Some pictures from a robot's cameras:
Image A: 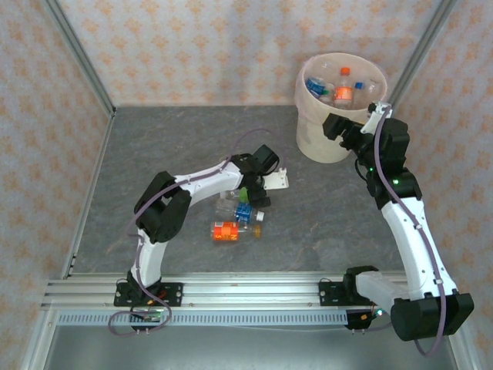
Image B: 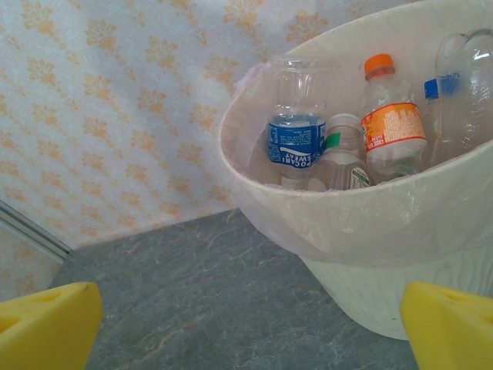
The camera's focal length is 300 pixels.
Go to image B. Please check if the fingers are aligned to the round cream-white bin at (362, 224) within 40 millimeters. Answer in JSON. {"answer": false}
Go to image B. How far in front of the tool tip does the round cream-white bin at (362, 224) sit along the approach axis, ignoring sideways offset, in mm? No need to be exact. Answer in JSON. {"answer_mm": 83}
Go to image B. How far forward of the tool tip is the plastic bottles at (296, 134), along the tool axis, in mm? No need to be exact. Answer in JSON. {"answer_mm": 252}
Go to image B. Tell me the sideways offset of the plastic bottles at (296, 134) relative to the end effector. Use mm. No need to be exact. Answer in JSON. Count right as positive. {"right_mm": 52}
